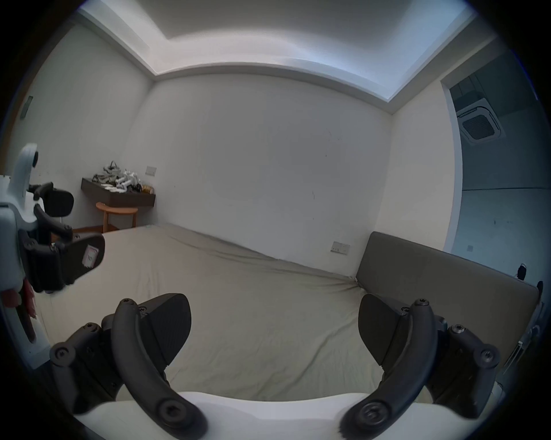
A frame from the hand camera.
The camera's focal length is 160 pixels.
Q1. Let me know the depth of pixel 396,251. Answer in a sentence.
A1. Pixel 396,251 sits 932 mm from the camera.

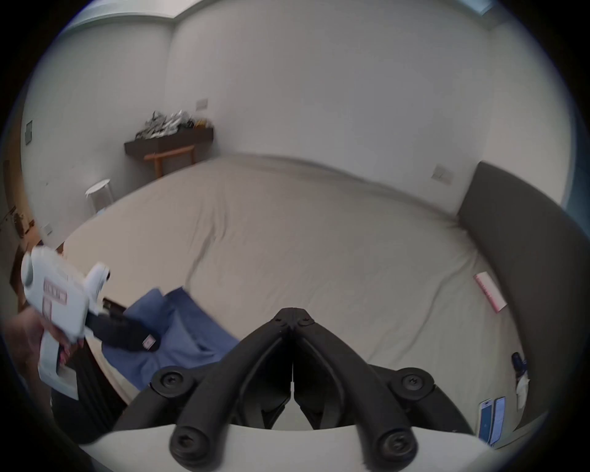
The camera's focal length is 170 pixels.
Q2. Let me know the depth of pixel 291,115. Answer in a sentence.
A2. Pixel 291,115 sits 1114 mm from the camera.

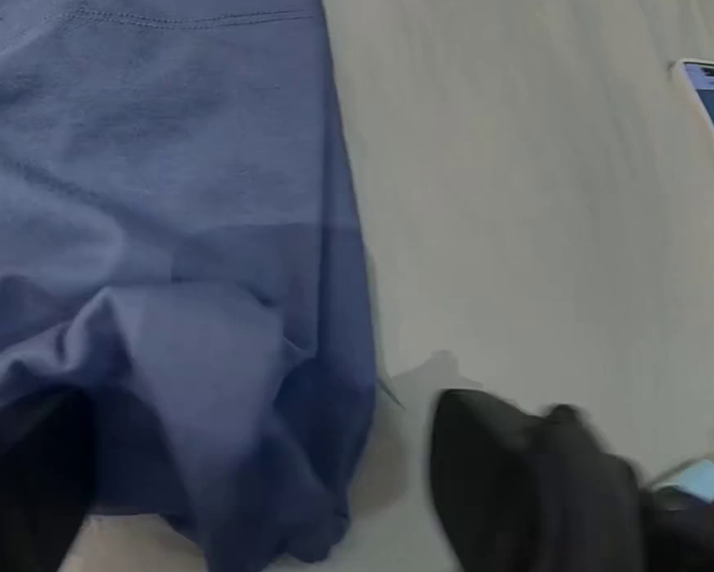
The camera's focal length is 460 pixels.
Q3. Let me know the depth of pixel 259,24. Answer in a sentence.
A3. Pixel 259,24 sits 141 mm from the camera.

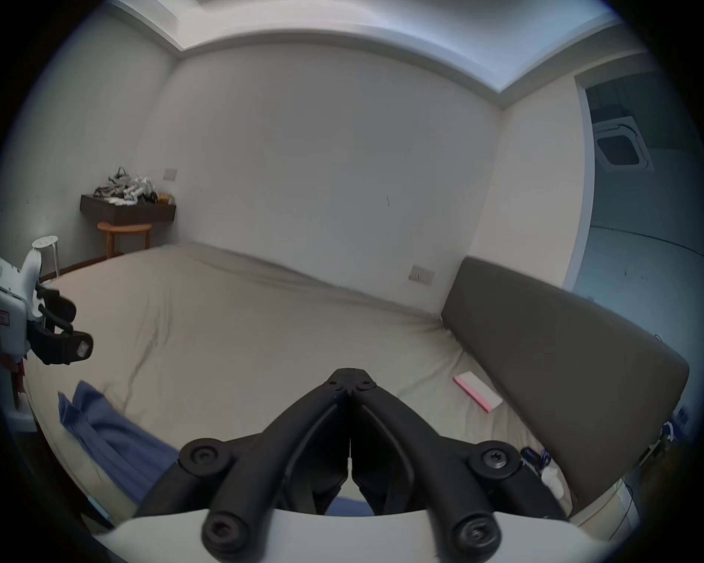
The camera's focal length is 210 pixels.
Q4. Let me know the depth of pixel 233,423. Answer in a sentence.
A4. Pixel 233,423 sits 328 mm from the camera.

